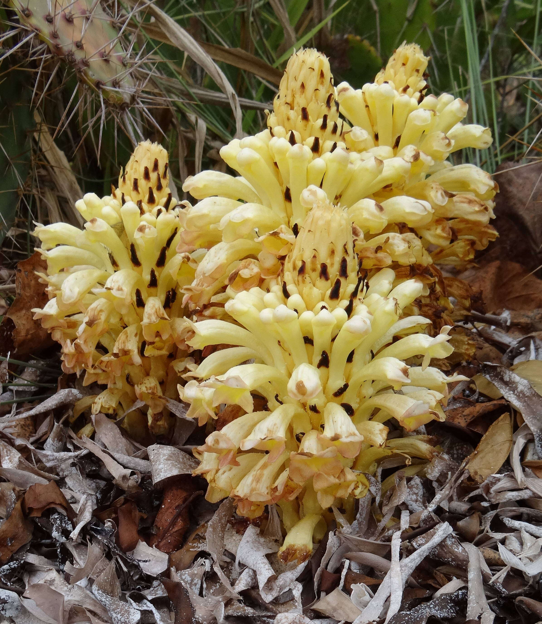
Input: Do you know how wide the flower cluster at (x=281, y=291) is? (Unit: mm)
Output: 201mm
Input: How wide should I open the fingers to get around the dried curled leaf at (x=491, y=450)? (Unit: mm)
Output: 14mm
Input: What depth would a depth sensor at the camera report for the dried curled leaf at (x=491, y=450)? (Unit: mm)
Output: 443mm
